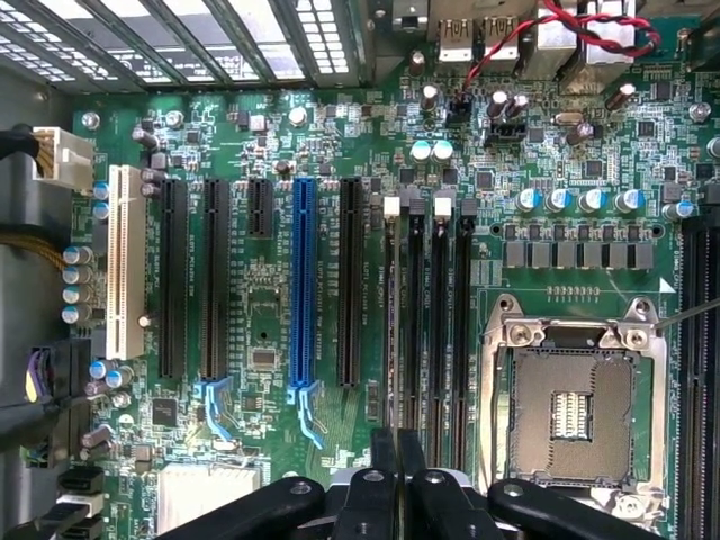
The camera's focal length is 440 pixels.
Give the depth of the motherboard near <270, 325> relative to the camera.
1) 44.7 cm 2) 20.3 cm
2) 20.3 cm
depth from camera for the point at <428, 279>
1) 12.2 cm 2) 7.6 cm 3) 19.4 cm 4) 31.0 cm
3) 19.4 cm
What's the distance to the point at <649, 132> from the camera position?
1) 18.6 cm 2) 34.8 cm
1) 18.6 cm
